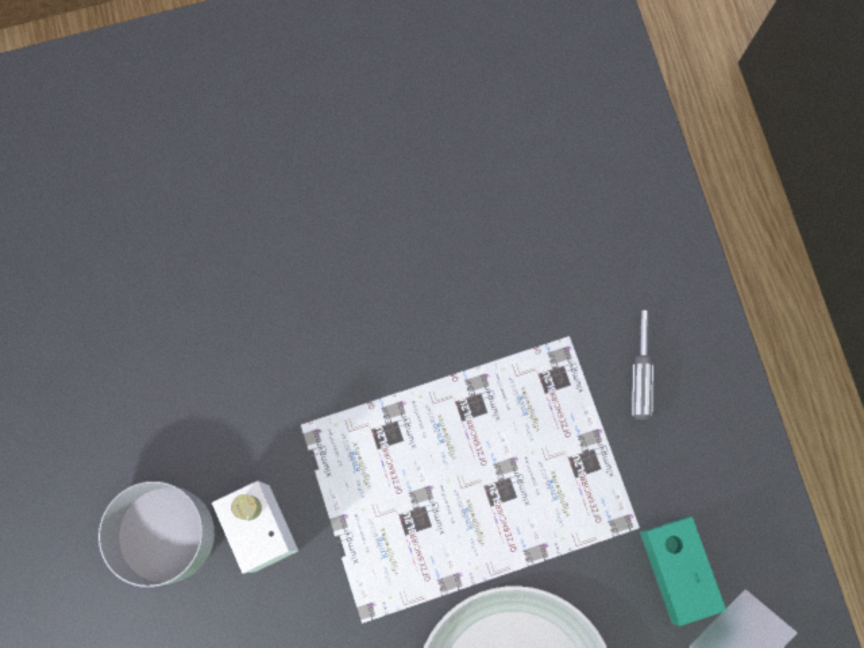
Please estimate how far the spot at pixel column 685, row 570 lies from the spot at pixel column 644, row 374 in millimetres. 200 millimetres
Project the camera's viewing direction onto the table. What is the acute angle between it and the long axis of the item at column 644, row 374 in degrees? 4 degrees
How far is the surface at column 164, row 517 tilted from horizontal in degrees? 0 degrees
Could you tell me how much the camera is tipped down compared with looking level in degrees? 78 degrees
